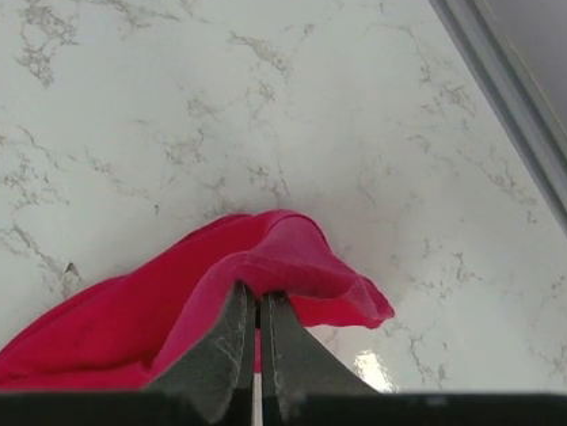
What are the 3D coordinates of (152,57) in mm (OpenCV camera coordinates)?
(-127, -151, 512)

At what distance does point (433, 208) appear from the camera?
465mm

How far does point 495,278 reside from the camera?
449 mm

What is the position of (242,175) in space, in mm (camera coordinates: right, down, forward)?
(-38, -34, 482)

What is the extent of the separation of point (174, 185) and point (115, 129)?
0.081 meters

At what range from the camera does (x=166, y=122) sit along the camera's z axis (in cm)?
49.7

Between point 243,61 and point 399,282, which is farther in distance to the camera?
point 243,61

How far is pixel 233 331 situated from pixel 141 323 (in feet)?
1.120

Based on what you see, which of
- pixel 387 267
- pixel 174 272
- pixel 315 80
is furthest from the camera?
pixel 315 80

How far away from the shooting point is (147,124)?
49.8 cm

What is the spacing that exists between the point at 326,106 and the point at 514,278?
0.727ft

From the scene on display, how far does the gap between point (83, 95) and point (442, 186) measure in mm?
348

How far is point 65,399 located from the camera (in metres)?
0.032

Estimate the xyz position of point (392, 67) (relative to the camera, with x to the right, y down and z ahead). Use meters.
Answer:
(0.100, -0.134, 0.494)

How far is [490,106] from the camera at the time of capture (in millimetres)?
483

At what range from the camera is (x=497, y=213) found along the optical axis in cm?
46.0

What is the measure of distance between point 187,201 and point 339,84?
0.578ft

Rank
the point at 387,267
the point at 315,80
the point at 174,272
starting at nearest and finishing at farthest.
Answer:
the point at 174,272 → the point at 387,267 → the point at 315,80

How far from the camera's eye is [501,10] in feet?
1.697

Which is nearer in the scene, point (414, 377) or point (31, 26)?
point (414, 377)

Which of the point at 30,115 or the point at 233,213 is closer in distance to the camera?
the point at 233,213

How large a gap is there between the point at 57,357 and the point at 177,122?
23.2cm

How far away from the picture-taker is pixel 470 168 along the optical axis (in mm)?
470
